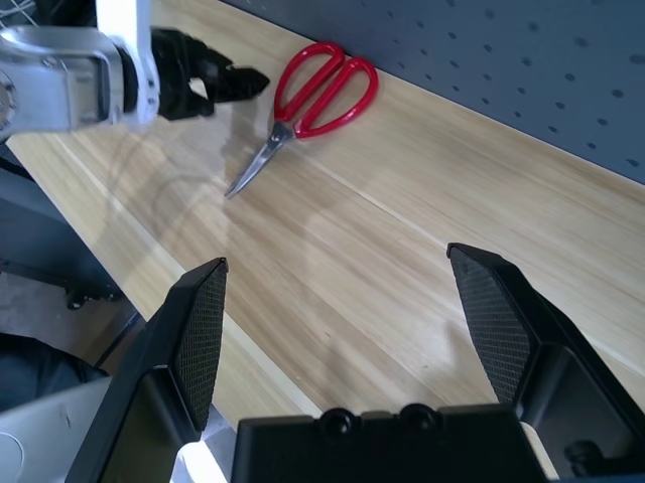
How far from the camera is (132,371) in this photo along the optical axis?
0.079 metres

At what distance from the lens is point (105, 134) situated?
0.448m

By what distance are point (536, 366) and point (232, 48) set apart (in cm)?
44.4

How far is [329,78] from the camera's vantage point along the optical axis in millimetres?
376

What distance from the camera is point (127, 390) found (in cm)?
7.5

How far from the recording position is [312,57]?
389mm

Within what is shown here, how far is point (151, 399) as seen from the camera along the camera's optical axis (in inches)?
3.16

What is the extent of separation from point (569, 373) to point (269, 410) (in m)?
0.249

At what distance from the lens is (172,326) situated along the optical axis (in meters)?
0.091

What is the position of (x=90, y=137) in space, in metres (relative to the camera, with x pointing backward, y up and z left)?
(-0.454, 0.120, 0.261)

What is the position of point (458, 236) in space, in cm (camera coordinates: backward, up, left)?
(-28.3, 0.3, -10.1)

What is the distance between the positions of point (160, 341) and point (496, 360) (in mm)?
80

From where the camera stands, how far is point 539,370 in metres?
0.082

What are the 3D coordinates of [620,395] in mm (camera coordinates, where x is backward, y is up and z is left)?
(-68, -27, -52)

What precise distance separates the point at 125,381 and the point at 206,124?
369 millimetres

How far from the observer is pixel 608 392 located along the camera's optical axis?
0.223 feet
